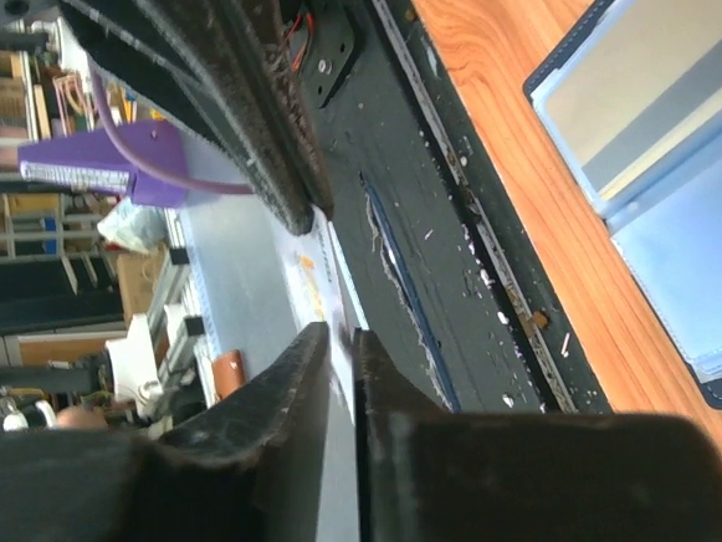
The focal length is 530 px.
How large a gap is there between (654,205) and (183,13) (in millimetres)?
171

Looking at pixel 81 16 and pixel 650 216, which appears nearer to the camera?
pixel 81 16

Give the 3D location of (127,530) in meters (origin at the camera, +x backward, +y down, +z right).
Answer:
(-0.037, 0.018, -0.016)

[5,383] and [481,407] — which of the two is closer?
[481,407]

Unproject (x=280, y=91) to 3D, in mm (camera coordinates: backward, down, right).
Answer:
(-113, -38, -17)

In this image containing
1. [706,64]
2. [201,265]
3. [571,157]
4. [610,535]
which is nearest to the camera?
[610,535]

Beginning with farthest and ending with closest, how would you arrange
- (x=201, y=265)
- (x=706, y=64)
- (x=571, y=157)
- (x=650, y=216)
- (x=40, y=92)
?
(x=40, y=92) → (x=201, y=265) → (x=571, y=157) → (x=650, y=216) → (x=706, y=64)

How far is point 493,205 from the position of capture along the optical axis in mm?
288

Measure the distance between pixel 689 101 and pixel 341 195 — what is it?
249mm

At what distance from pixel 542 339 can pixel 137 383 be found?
839 mm

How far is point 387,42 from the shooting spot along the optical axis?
0.34 m

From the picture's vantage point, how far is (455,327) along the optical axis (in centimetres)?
30.6

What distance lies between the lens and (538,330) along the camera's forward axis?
0.28 metres

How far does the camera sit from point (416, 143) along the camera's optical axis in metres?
0.32

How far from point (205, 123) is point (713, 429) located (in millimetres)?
202

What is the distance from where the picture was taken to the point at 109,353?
941mm

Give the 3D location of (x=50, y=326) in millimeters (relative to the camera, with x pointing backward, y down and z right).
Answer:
(-4502, 470, -2638)

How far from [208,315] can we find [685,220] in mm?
630

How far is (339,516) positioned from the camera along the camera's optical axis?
1.455 feet

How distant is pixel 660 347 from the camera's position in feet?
0.68

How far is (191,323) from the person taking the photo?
2.428 ft

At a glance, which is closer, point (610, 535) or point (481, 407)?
point (610, 535)

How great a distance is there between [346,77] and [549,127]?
18.9 centimetres
